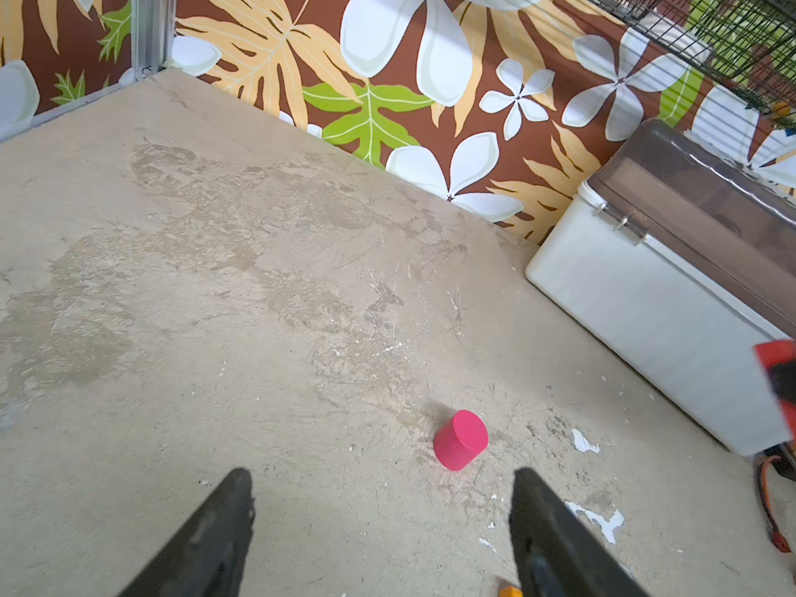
Question: Report the longest visible dimension of the pink cylinder seen at column 463, row 436. [cm] Return JSON.
Answer: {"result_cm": 4.1}

